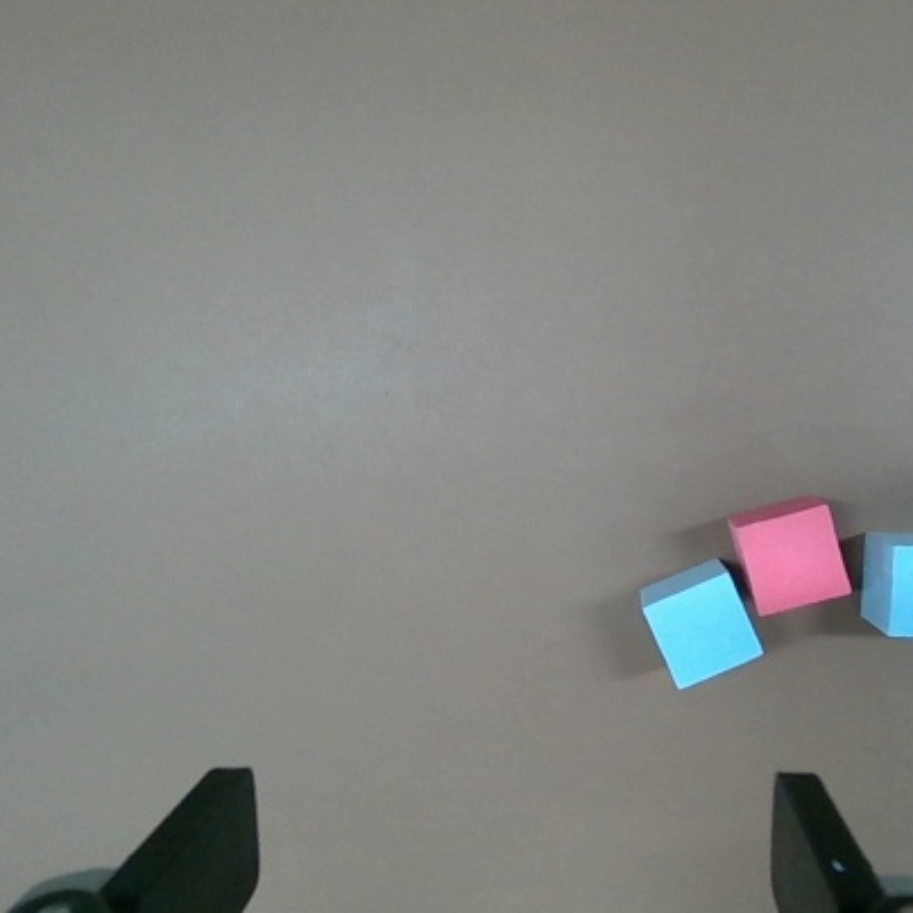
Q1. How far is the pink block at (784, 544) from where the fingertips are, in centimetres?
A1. approximately 42.2 centimetres

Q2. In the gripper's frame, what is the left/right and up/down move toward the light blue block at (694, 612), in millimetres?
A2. right by 90 millimetres and down by 50 millimetres

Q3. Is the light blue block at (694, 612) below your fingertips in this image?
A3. no

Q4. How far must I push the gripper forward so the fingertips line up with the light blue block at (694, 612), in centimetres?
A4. approximately 39.9 centimetres

